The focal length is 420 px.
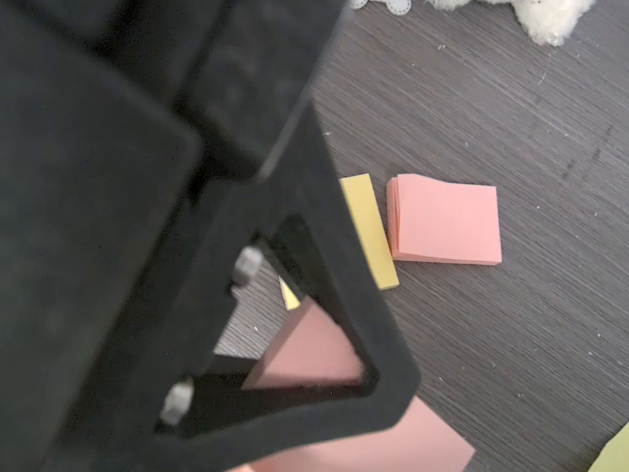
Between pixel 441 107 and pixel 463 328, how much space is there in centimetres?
15.2

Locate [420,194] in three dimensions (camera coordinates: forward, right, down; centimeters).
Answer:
(29.1, 6.8, -2.4)

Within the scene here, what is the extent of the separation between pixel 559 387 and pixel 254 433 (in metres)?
0.28

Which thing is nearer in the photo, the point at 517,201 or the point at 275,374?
the point at 275,374

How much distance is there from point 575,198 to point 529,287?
76mm

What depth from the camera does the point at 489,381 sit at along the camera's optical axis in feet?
0.92

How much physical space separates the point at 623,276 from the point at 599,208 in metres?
0.05

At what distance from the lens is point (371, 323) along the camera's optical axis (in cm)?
8.7

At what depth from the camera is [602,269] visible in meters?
0.32

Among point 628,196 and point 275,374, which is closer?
point 275,374

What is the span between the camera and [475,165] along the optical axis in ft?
1.06

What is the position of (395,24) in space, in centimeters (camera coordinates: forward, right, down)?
(34.7, 5.9, -14.8)

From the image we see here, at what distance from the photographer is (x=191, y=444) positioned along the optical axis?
63 mm

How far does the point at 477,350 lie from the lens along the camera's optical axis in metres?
0.28

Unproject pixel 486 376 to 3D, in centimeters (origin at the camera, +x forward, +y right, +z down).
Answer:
(28.2, 11.1, 8.7)

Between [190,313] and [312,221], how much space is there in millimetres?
24

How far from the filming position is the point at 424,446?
11.6cm

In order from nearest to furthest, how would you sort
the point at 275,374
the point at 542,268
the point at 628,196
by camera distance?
the point at 275,374
the point at 542,268
the point at 628,196

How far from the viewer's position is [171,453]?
6.1 centimetres

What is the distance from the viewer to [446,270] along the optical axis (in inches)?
11.71

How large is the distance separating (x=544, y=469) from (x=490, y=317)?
0.309 ft

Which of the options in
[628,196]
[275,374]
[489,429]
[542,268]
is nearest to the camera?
[275,374]

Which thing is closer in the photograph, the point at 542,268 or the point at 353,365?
the point at 353,365
